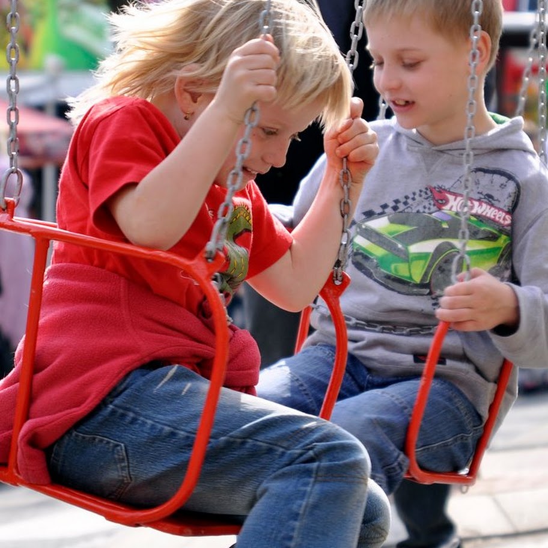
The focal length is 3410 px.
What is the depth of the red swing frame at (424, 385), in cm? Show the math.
Opposite edges: (294, 345), (496, 422)
Real span ≈ 27.5 cm
Span in pixels = √((496 - 294)² + (422 - 345)²) = 216 px
Depth = focal length × real span / span in pixels = 3410 × 27.5 / 216 = 434.1 cm
